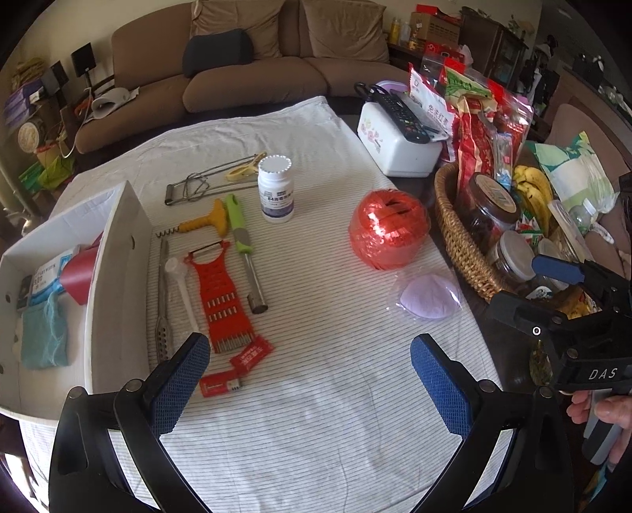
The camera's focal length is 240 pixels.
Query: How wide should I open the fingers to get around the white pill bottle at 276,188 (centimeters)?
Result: 4.6 cm
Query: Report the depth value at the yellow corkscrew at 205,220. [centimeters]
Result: 33.8 cm
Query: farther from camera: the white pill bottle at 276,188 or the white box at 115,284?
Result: the white pill bottle
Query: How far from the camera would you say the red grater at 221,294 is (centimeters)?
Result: 27.9 cm
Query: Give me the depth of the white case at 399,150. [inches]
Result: 14.6 in
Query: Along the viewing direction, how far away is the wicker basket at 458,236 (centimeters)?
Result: 26.8 cm
